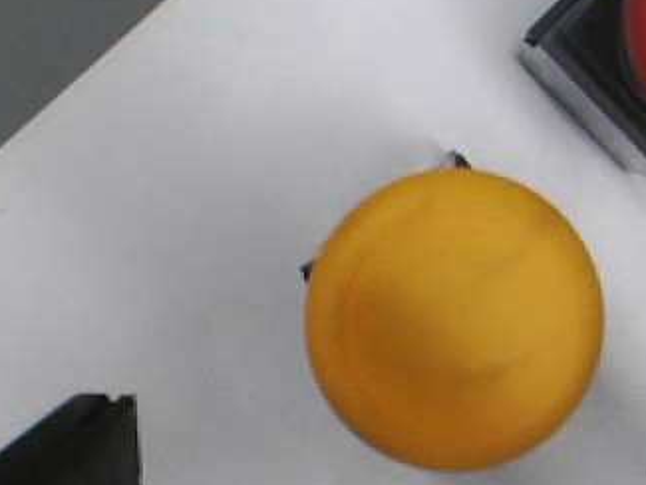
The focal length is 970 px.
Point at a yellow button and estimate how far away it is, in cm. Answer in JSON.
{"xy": [456, 297], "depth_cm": 12.2}
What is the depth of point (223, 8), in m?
0.193
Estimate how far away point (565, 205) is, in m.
0.198
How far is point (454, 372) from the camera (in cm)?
12.2
